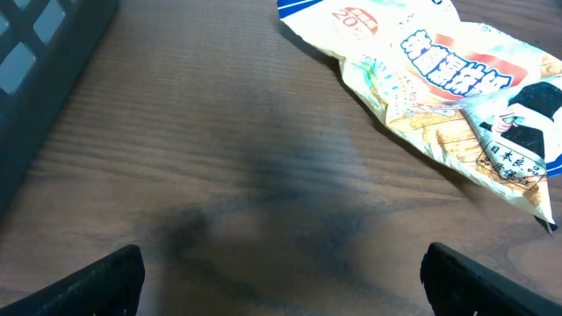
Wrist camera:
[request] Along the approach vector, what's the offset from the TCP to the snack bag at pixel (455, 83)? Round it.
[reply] 0.12 metres
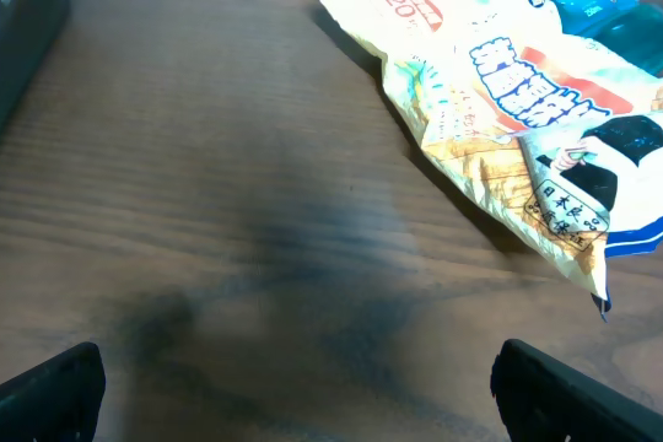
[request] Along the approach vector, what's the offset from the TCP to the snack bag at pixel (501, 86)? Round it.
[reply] 0.14 metres
